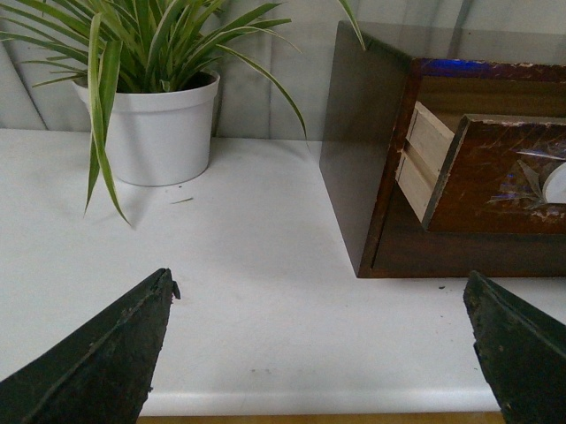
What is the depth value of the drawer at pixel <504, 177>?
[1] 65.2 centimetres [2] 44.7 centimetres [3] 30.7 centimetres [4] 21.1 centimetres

[4] 21.1 centimetres

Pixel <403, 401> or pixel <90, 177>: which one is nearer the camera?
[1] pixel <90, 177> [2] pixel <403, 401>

[2] pixel <403, 401>

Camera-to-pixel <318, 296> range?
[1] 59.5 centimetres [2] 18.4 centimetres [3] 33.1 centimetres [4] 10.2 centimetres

[3] 33.1 centimetres

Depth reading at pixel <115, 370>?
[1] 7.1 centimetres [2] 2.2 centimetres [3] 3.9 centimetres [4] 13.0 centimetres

[1] 7.1 centimetres

